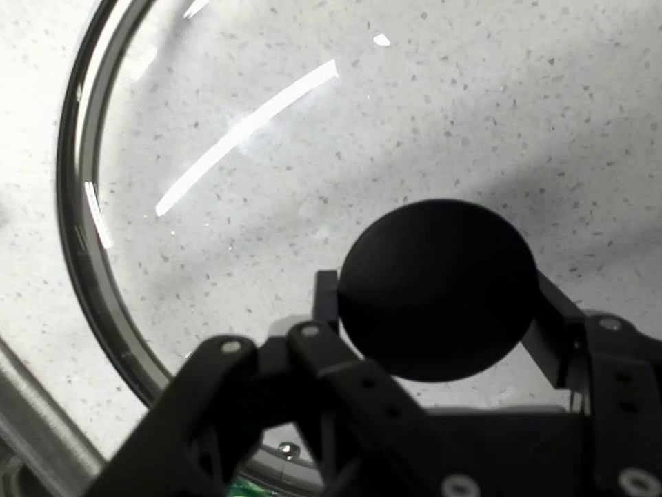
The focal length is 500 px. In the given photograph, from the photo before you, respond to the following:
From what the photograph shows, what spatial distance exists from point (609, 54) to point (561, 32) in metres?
0.020

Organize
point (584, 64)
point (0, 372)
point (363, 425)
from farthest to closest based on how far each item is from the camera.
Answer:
point (0, 372)
point (584, 64)
point (363, 425)

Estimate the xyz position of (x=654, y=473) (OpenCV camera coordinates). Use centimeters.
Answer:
(4.5, 3.1, 7.0)

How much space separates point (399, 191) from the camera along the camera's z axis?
8.39 inches

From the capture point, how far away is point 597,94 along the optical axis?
0.192m

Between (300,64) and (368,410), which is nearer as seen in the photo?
(368,410)

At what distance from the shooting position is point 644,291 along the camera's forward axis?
21.6 cm

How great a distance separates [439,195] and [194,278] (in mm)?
119

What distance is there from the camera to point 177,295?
243 mm

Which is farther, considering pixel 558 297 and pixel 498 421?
pixel 558 297

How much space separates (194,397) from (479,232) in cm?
8.9

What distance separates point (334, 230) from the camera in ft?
0.730

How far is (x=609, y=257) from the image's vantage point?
0.699 feet

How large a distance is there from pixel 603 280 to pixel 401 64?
12.6 centimetres

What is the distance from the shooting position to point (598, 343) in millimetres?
113

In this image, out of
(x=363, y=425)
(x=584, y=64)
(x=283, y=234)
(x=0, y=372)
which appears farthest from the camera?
(x=0, y=372)

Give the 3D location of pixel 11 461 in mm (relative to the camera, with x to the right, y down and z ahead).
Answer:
(-303, 201, 482)

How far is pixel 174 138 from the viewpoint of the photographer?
21.6cm

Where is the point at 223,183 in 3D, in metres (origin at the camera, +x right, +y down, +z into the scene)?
(-0.047, -0.028, 0.221)

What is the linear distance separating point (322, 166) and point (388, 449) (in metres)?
0.152

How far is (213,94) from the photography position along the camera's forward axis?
208mm

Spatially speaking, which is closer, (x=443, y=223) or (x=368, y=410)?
(x=368, y=410)

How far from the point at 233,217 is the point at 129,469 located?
15.3cm
